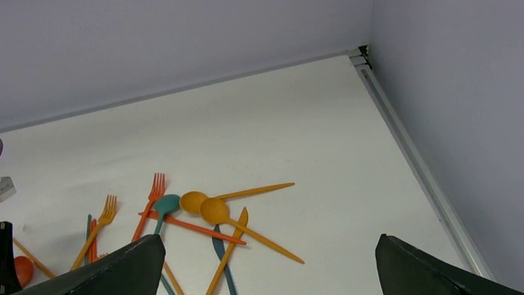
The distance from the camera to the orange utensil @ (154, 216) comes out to 54.8 centimetres.
